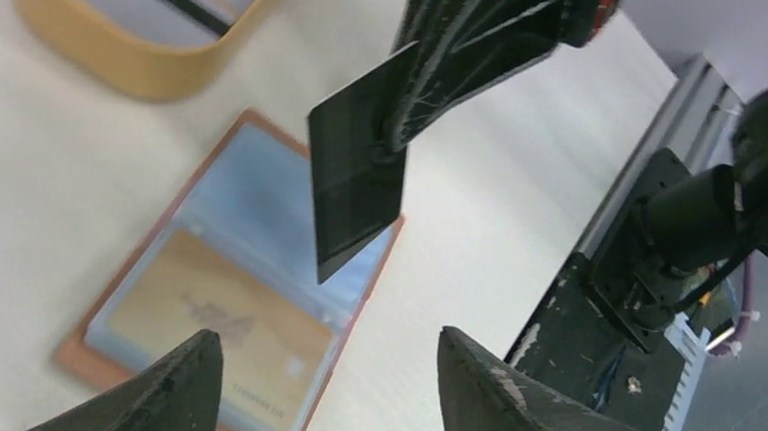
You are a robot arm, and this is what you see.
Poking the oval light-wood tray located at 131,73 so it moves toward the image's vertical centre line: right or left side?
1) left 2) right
1

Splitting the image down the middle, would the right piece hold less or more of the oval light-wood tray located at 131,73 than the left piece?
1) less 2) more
1

